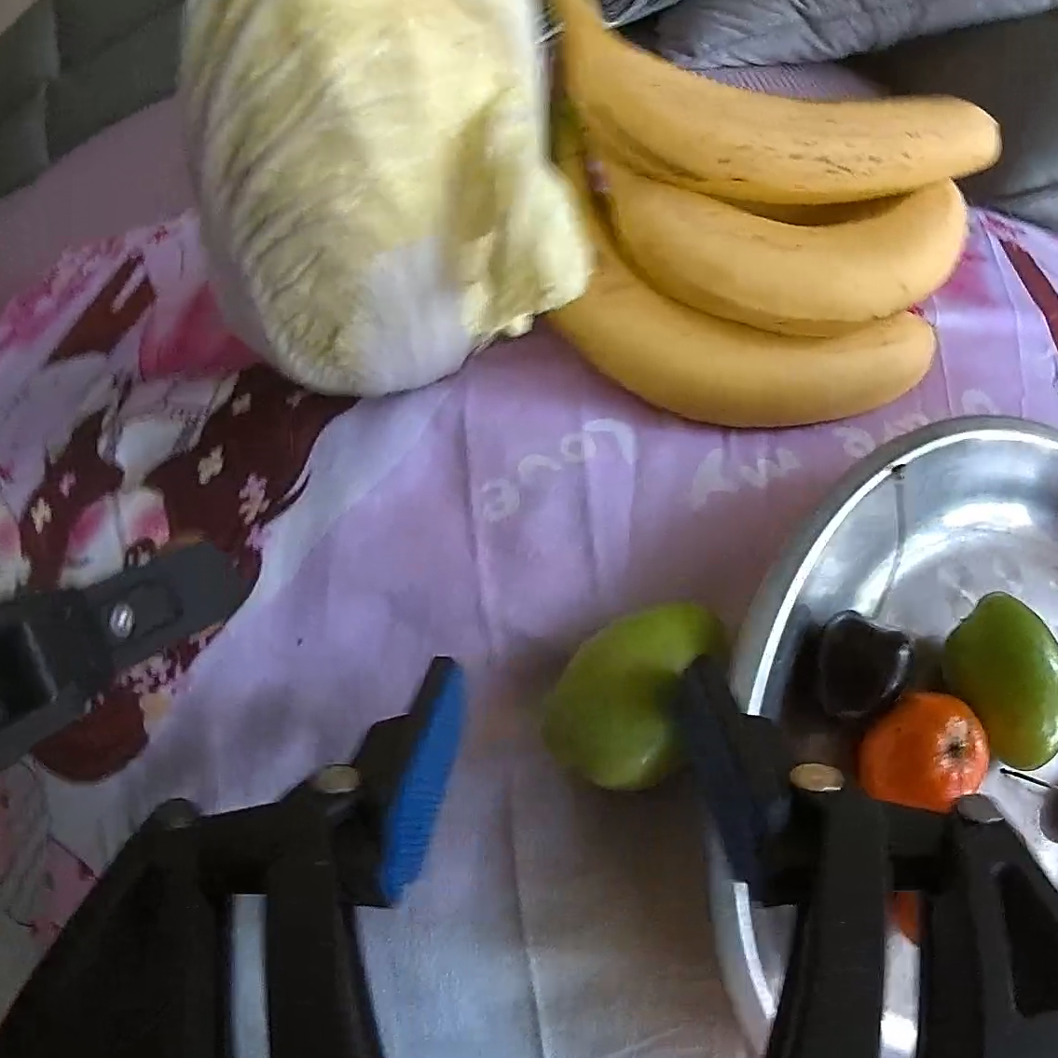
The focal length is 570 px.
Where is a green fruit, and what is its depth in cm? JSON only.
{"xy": [628, 717], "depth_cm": 12.1}
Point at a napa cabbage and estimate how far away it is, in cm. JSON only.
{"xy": [372, 144], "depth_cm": 10.1}
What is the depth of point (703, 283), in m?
0.159
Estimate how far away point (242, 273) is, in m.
0.134
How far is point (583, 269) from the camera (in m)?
0.127
